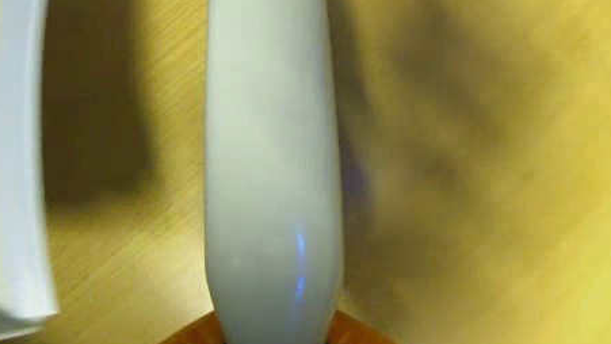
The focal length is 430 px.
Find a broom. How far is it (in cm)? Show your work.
Location: (271, 137)
Edges: (206, 274), (342, 274)
Span in pixels = 342 - 206 = 136 px
Actual span ≈ 3.1 cm
Distance = focal length × actual span / span in pixels = 430 × 3.1 / 136 = 9.8 cm
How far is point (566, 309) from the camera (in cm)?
16.6
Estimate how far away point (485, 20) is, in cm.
16.8
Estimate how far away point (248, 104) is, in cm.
9.8
